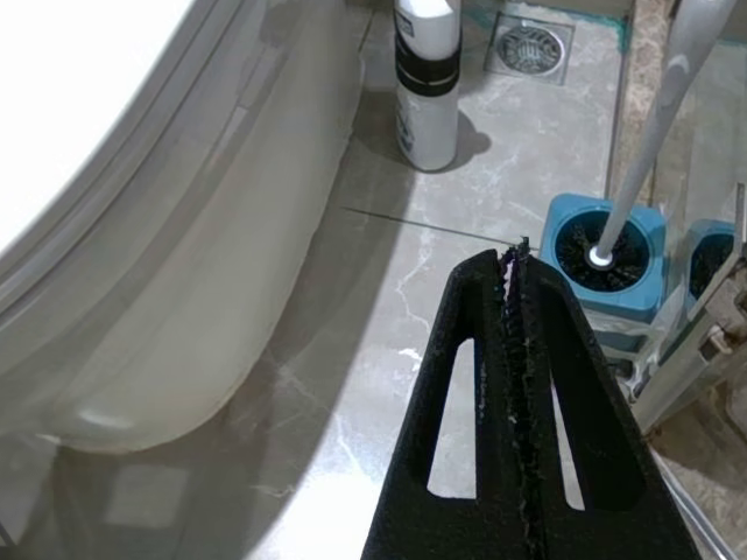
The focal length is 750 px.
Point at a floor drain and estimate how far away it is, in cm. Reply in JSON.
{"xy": [527, 46], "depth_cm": 86.9}
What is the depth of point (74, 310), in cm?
37.2
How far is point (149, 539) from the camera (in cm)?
66.5
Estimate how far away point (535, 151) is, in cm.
80.8
